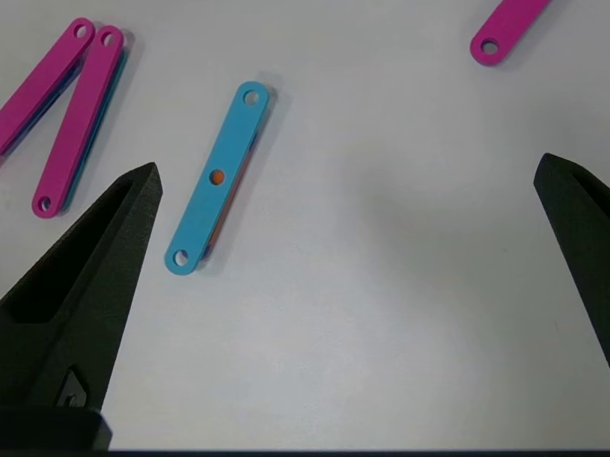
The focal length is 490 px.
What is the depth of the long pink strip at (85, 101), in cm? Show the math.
Actual size ≈ 12.8 cm
Endpoints: (42, 217), (114, 27)
Size in the image = √((114 − 42)² + (217 − 27)²) = 203 px
Depth = focal length × actual size ÷ size in the image = 490 × 12.8 ÷ 203 = 30.9 cm
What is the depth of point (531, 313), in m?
0.24
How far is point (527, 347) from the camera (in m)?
0.24
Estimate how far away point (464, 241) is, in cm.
25.6
